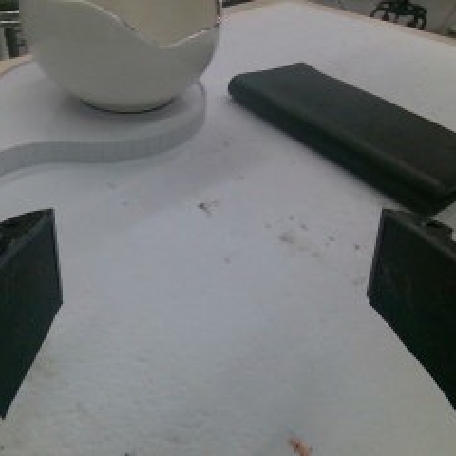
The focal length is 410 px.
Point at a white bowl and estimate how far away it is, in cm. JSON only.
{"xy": [124, 52], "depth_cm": 24.2}
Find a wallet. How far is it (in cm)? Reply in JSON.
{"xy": [426, 166], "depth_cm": 25.8}
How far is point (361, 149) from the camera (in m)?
0.271
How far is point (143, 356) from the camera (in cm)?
16.9
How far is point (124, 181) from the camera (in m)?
0.259
